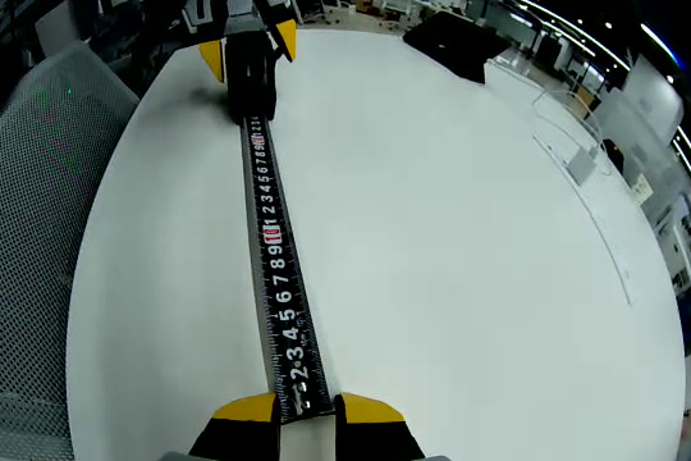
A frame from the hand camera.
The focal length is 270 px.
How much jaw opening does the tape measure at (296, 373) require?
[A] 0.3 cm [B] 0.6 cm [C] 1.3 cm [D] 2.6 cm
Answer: D
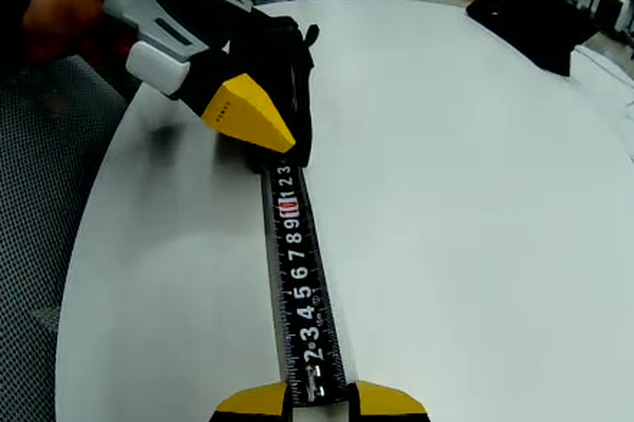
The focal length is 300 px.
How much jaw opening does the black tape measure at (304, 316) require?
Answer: 2.3 cm
